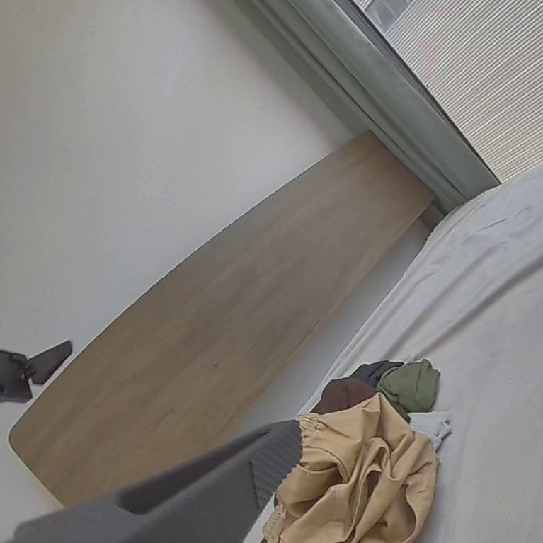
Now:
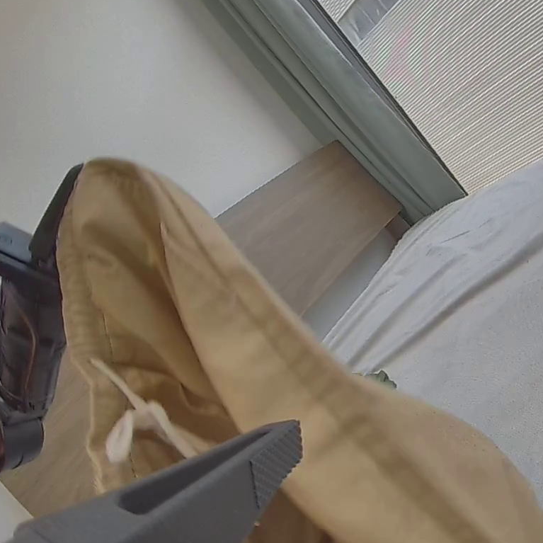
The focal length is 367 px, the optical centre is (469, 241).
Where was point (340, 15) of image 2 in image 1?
[365, 7]
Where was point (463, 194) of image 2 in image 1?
[496, 182]
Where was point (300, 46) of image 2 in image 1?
[330, 37]
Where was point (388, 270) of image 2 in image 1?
[423, 259]
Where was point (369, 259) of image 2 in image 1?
[404, 248]
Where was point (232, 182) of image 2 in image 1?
[266, 174]
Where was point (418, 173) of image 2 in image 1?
[452, 161]
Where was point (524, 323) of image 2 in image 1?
out of view
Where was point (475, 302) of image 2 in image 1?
[519, 290]
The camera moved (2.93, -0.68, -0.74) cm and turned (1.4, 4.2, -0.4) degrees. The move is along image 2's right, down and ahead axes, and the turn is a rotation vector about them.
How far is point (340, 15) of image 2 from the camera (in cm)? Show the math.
In image 1: (365, 7)
Lens distortion: too large to triangulate
Estimated depth ≈ 123.9 cm
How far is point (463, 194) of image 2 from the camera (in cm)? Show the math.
In image 1: (496, 182)
Lens distortion: small
Corrected for the turn = (496, 182) rotated by (-1.4, -4.2, 0.4) degrees = (469, 191)
Shift in x = 469 - 463 = 6 px, too small to triangulate
Estimated depth ≈ 138.2 cm
